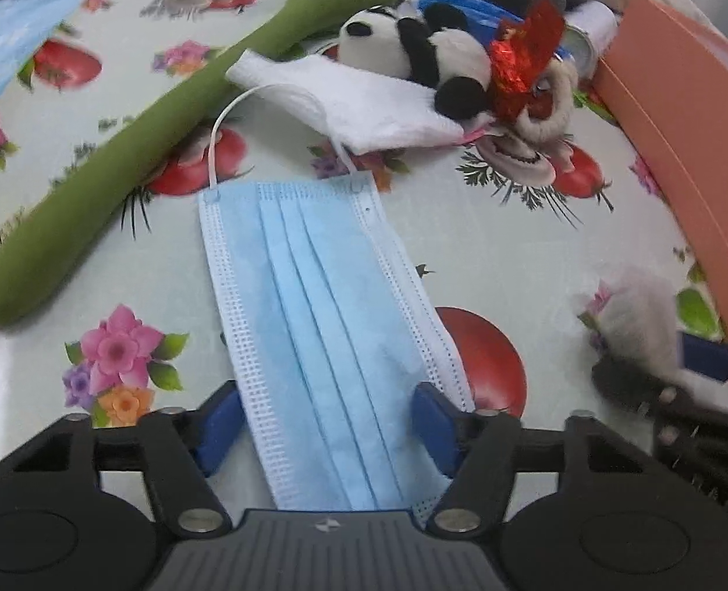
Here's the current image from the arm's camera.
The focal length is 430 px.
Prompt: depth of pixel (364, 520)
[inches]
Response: I'd say 2.4 in.

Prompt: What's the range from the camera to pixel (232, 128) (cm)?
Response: 25.2 cm from the camera.

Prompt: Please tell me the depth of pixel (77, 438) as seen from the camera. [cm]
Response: 7.5 cm from the camera.

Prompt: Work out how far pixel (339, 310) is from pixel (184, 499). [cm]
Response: They're about 13.1 cm apart.

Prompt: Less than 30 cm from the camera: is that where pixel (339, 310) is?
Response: Yes

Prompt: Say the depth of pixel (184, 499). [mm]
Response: It's about 63 mm away.

